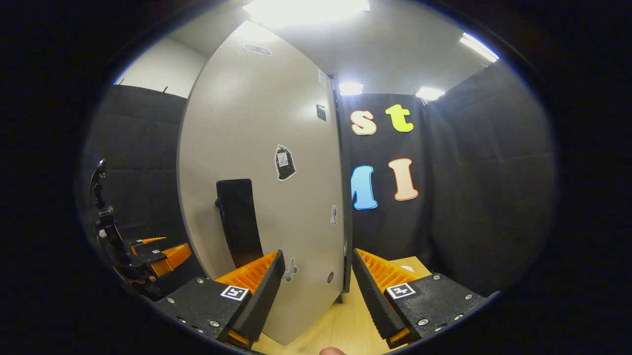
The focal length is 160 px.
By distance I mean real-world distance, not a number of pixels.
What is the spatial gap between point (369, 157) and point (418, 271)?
2.695 feet

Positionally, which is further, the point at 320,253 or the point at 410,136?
the point at 410,136

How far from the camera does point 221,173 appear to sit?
0.449ft

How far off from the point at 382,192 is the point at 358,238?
1.137 ft

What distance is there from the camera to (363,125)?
1.005 meters

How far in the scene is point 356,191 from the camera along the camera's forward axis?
35.66 inches

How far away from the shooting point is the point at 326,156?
333mm

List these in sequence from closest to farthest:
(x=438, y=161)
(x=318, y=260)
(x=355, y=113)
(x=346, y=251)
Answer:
(x=318, y=260) → (x=346, y=251) → (x=438, y=161) → (x=355, y=113)

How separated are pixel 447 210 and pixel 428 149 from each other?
1.568 ft

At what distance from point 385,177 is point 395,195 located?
146mm

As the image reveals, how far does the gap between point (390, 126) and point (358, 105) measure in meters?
0.317

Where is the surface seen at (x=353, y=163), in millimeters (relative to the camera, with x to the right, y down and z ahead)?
(229, -122, 955)

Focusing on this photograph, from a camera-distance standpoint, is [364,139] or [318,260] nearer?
[318,260]

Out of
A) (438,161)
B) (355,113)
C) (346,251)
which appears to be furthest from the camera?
(355,113)

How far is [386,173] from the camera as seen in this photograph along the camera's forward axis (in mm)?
904

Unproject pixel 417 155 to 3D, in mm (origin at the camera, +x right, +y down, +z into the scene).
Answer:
(668, -192, 874)

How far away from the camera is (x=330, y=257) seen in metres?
0.330

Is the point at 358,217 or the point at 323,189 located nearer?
the point at 323,189

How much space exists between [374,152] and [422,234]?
68.6 centimetres

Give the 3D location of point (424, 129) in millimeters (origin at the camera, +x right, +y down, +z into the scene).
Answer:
(786, -428, 889)

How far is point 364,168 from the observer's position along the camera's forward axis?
0.930 m

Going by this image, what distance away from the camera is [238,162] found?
155mm

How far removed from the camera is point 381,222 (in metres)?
0.844
